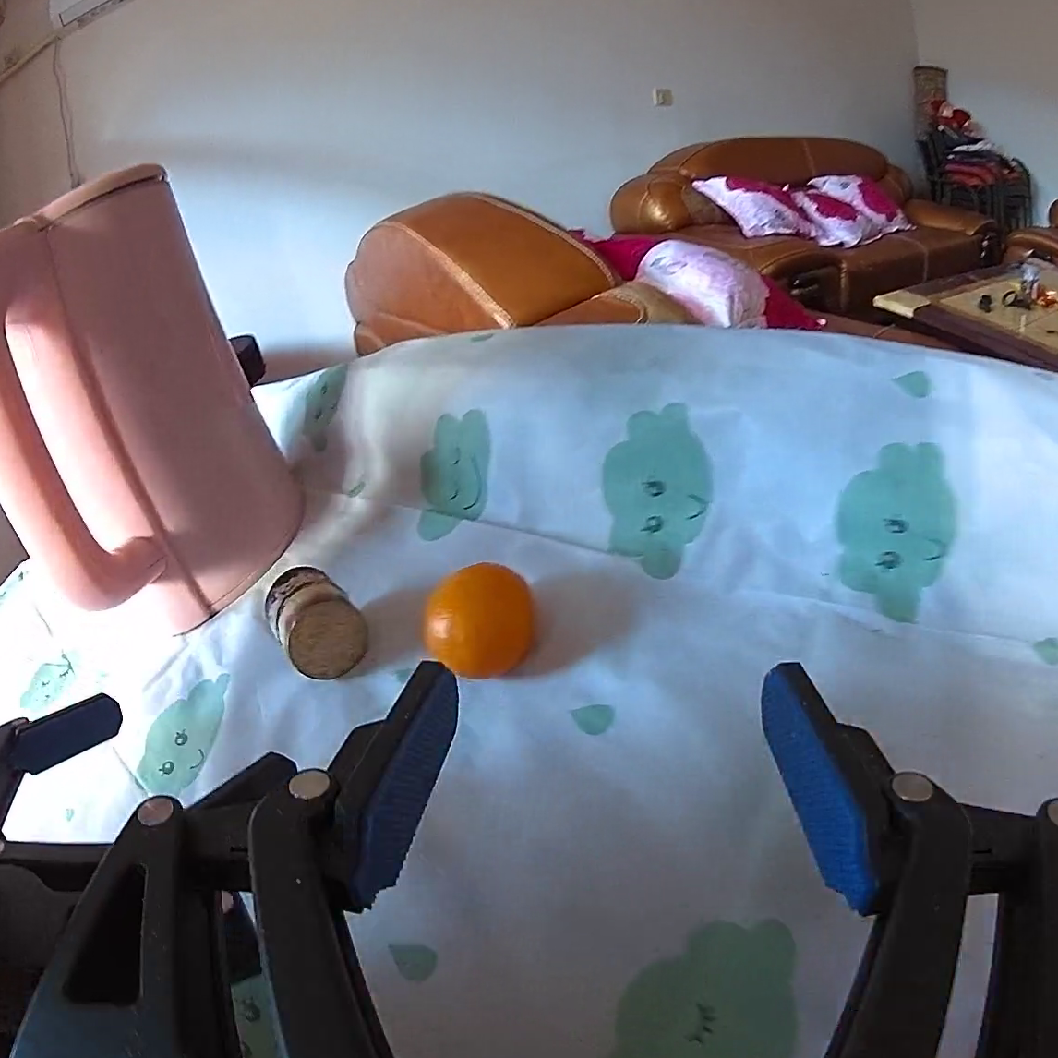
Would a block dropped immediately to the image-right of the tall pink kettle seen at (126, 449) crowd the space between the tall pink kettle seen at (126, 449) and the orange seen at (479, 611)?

yes

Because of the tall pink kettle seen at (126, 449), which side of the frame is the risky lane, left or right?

left

